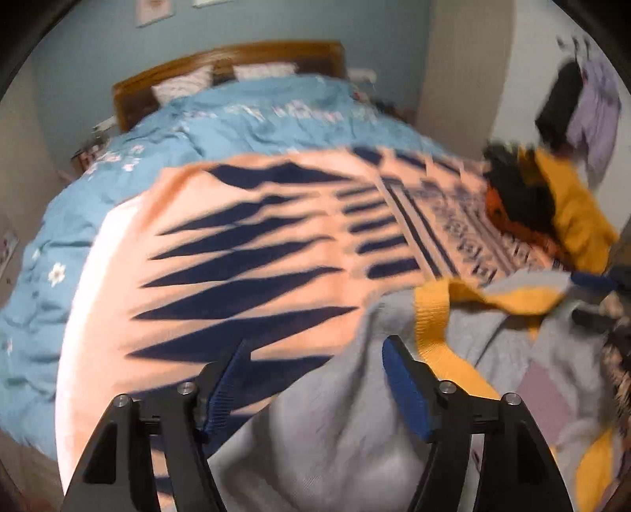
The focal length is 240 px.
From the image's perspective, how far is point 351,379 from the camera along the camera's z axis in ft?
0.383

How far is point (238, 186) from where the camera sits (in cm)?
28.3

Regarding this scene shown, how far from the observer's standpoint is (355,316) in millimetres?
180

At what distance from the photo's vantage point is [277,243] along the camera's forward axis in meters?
0.226

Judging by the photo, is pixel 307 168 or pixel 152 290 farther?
pixel 307 168

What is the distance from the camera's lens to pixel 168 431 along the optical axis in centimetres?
5.0

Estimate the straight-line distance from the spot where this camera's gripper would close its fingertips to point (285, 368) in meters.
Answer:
0.043

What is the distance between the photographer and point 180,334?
170 mm

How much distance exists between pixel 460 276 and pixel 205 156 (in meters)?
0.622

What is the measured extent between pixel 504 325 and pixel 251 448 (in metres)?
0.220

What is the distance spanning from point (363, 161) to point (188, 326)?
0.303 meters

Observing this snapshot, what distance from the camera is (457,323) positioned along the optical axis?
0.168 meters

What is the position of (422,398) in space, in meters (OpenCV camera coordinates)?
(0.036, 0.042, 0.071)

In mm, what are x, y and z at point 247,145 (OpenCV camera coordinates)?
(-206, -387, 618)

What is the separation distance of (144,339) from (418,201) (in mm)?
327

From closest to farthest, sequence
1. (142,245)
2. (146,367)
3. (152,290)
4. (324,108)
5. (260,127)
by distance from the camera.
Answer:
(146,367), (152,290), (142,245), (260,127), (324,108)

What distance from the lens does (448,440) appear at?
0.050 meters

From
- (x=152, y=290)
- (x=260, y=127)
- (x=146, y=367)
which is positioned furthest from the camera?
(x=260, y=127)

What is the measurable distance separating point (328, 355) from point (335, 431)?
0.205ft

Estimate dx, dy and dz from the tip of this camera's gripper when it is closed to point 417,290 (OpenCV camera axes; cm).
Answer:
(6.9, -2.6, 2.7)

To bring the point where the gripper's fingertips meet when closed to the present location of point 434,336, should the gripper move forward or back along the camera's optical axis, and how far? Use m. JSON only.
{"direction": "forward", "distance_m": 0.021}

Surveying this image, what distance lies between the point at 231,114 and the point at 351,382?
969 mm

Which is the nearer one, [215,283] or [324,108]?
[215,283]

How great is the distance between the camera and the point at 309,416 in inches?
4.21

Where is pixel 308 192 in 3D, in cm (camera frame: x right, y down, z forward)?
(-1.0, -9.9, 27.3)

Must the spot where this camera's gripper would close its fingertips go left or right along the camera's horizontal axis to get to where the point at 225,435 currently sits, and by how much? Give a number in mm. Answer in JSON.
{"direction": "left", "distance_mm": 59}

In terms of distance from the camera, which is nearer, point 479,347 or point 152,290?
point 479,347
